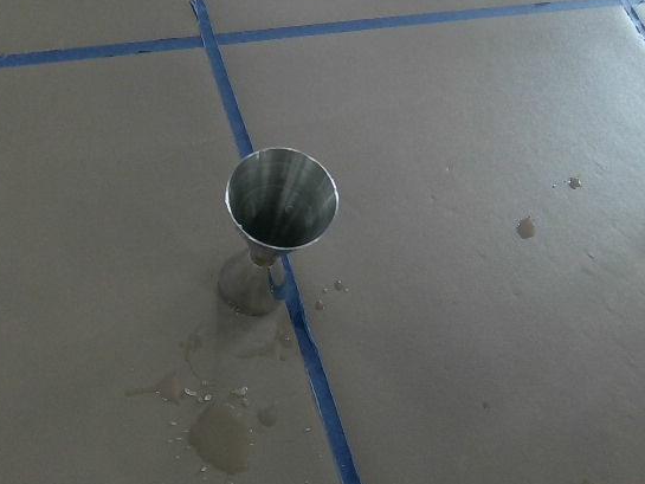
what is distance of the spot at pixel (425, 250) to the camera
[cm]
37.0

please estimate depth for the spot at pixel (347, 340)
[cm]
33.4

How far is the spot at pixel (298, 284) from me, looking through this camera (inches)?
13.4

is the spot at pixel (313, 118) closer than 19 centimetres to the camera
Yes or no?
No

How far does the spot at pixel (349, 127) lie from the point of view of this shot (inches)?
15.5

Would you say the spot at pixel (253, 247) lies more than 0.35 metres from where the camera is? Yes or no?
No

